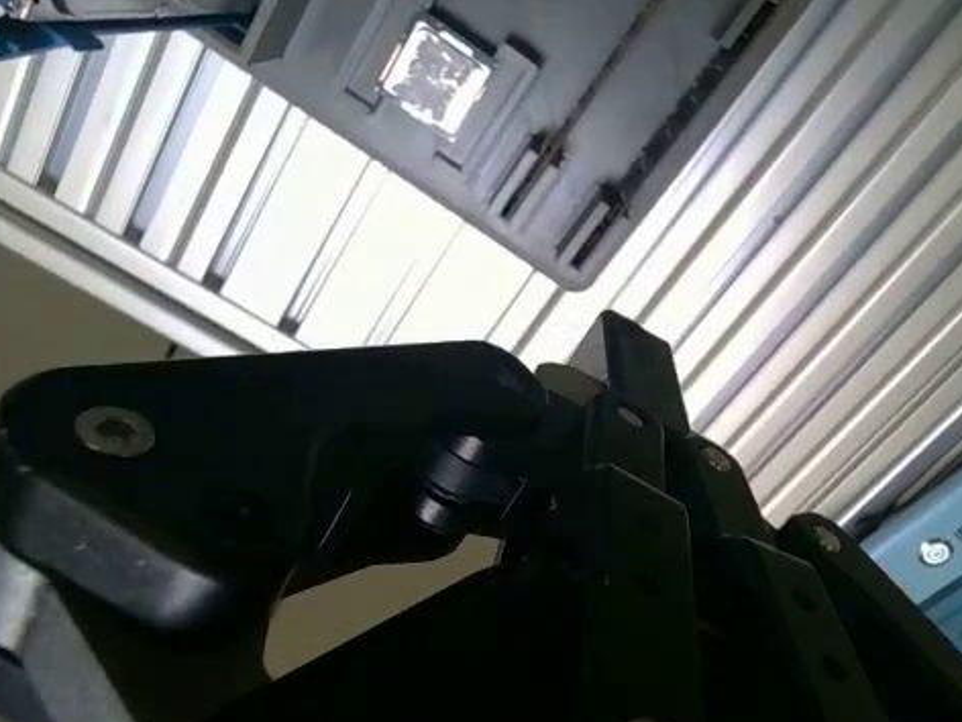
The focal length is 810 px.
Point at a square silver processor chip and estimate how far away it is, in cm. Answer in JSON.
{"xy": [435, 74], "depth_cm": 31.8}
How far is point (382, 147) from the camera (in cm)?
34.1
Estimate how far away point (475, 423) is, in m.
0.103
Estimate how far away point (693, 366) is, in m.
0.398
